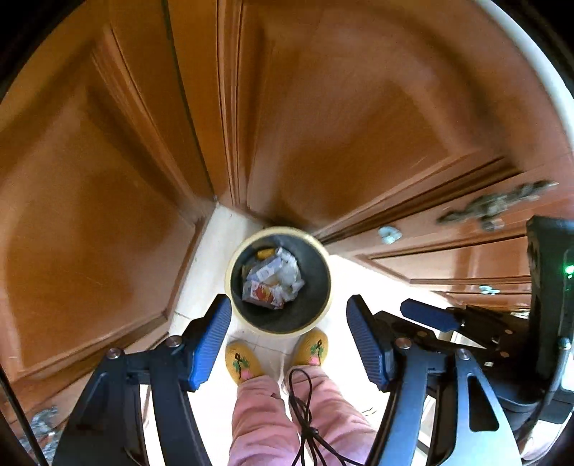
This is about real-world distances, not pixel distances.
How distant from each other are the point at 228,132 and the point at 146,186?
0.124 m

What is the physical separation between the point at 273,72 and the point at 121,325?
0.378 m

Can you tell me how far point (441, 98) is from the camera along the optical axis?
0.092m

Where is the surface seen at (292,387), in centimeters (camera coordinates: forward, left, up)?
(54.5, -1.9, -42.0)

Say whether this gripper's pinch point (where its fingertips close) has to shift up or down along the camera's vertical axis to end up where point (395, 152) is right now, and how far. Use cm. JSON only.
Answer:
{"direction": "up", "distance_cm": 11.5}

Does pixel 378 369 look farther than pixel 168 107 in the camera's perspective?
No

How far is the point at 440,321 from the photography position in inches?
5.38

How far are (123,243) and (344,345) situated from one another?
70.4cm

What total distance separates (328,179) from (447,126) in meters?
0.171

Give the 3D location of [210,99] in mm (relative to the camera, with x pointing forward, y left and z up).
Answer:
(189, 80, 152)

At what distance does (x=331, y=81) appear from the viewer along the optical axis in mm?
125

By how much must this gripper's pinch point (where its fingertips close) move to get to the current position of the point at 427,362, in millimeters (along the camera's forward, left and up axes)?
(-70, -52, -9)

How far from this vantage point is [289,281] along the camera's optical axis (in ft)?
2.029

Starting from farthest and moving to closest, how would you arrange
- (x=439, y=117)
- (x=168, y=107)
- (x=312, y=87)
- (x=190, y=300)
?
(x=190, y=300), (x=168, y=107), (x=312, y=87), (x=439, y=117)

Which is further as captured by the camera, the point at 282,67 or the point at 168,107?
the point at 168,107

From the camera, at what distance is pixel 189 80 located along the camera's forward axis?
0.529ft

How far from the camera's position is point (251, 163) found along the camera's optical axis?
0.310m

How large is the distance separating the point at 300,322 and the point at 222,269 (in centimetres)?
29.2

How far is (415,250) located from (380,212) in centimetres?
17.5

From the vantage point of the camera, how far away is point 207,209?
0.570 meters

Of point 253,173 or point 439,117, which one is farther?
point 253,173

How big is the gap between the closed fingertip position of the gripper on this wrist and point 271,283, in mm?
487

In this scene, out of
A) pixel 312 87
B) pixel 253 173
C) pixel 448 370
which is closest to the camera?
pixel 448 370

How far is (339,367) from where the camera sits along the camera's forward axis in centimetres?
67.1

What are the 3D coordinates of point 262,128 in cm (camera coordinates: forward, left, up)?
(21.7, 2.6, 12.4)

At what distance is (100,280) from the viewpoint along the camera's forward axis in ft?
0.612

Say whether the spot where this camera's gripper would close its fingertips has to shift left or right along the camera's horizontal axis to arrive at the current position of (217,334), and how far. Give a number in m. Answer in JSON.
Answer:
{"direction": "left", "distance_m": 0.033}
